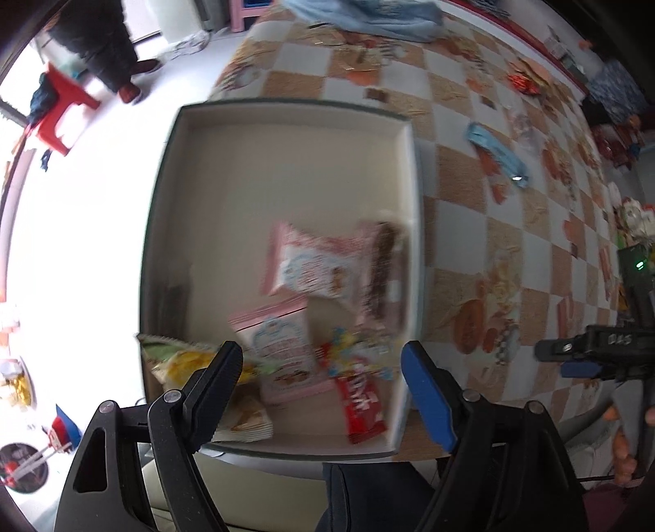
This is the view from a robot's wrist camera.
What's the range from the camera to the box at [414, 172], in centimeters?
18.1 cm.

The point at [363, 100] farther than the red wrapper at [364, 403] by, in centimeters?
The gap is 3.2 cm.

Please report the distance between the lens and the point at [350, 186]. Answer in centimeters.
Somewhere near 20.3 cm.

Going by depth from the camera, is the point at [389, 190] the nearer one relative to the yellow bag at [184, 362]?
no

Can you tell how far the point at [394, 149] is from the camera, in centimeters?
Somewhere near 20.8 cm.

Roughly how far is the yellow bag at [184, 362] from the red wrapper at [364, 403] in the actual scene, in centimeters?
Approximately 13.8 cm.

